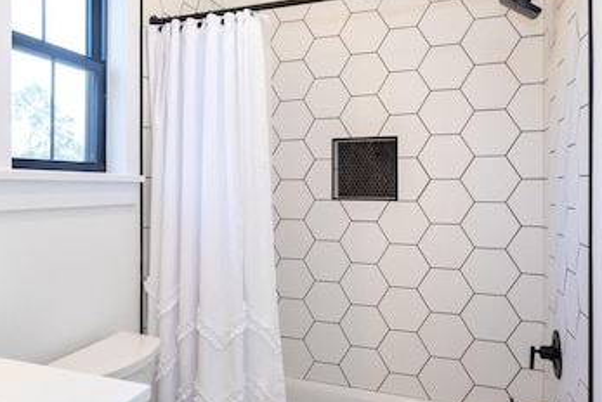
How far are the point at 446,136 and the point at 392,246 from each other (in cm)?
54

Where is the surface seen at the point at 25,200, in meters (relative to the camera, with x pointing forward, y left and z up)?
(1.35, 0.76, 0.00)

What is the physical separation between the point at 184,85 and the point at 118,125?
28 cm

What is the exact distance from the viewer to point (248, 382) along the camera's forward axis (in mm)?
1805

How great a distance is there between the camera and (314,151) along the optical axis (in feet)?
8.43

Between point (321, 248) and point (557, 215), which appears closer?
point (557, 215)

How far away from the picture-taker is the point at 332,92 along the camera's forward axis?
255 centimetres

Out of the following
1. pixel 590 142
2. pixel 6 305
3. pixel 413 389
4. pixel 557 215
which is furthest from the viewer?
pixel 413 389

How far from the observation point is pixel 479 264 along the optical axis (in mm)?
2404

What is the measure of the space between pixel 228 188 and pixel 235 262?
25 cm

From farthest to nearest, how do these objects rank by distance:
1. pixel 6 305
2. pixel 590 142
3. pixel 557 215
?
pixel 557 215 → pixel 590 142 → pixel 6 305

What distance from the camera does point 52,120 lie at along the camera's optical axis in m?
1.60

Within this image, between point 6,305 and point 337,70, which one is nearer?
point 6,305

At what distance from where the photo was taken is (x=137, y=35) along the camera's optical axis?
189cm

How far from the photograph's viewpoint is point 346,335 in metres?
2.54

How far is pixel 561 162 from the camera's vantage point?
2.02 m

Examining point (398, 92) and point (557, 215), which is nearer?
point (557, 215)

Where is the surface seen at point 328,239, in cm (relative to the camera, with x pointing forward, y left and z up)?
(256, -12, -19)

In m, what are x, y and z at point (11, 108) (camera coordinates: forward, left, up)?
(1.30, 0.77, 0.25)

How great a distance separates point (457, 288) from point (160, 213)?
1348mm

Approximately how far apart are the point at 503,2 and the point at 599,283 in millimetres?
1031

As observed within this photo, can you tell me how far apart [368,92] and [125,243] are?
1319mm

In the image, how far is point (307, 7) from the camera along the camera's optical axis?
2576mm
